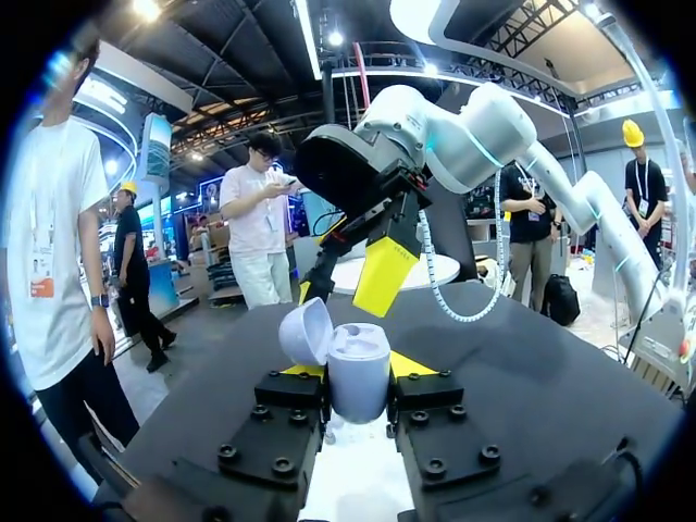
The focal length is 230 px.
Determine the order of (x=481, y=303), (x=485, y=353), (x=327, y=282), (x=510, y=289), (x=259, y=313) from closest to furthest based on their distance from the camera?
(x=327, y=282) < (x=485, y=353) < (x=481, y=303) < (x=259, y=313) < (x=510, y=289)

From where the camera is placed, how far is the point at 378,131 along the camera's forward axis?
0.220 metres

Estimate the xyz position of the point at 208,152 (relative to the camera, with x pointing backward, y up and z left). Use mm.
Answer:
(-4718, 3114, 4126)

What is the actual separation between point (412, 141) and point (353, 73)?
325.1 centimetres

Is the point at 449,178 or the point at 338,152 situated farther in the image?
the point at 449,178

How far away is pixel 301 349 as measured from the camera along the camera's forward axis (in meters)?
0.086

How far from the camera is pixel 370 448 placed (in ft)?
0.525

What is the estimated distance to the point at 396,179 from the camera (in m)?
0.149

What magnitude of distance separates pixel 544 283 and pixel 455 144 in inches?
71.35

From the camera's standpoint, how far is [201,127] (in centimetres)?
426.6

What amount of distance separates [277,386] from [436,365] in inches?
10.71

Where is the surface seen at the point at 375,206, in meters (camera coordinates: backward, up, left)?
(-0.181, 0.049, -0.014)

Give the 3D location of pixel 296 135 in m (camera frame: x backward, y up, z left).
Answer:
(-5.481, 3.651, 1.739)

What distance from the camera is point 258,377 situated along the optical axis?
28.8 cm

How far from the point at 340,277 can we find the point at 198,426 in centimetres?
80.0

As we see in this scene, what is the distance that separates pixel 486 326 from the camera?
0.366m

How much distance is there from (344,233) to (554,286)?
2.061 meters

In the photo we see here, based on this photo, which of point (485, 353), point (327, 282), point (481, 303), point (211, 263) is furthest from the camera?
point (211, 263)

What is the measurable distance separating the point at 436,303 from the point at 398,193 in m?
0.413

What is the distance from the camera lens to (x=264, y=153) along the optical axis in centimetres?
105.7

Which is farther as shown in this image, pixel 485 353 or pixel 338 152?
pixel 485 353

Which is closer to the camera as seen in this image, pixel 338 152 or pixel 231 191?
pixel 338 152

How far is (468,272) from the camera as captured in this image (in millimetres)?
952
